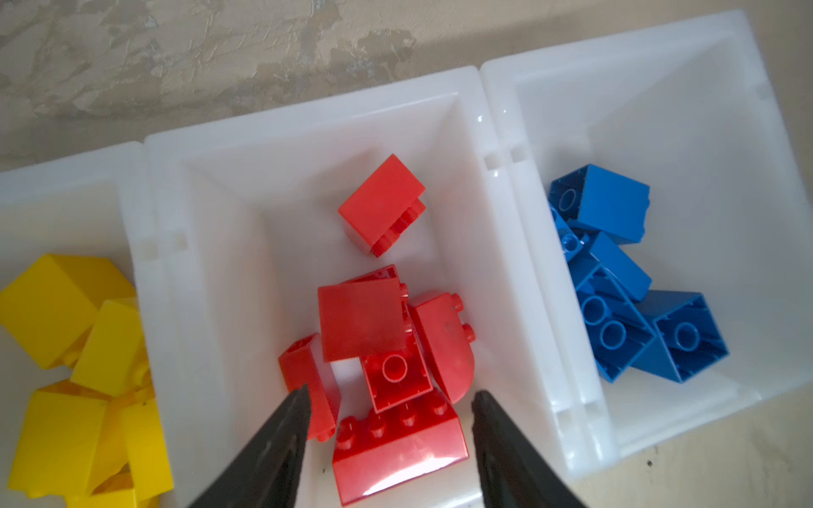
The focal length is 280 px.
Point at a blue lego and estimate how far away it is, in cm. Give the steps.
Position in the image: (599, 200)
Edge pixels: (590, 231), (609, 171)
Span in the image = sqrt((609 - 590)**2 + (231 - 171)**2) = 63 px
True span ~ 3.3 cm
Depth = focal length * true span / span in the image = 280 * 3.3 / 63 = 14.7 cm
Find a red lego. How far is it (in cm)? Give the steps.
Position in the image: (394, 447)
Edge pixels: (333, 466), (458, 419)
Span in the image = sqrt((458 - 333)**2 + (466 - 419)**2) = 134 px
True span ~ 6.2 cm
Depth = focal length * true span / span in the image = 280 * 6.2 / 134 = 13.0 cm
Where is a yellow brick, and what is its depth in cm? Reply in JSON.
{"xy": [111, 367], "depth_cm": 11.6}
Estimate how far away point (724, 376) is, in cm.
14.8
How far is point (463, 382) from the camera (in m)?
0.140
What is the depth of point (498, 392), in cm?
13.5
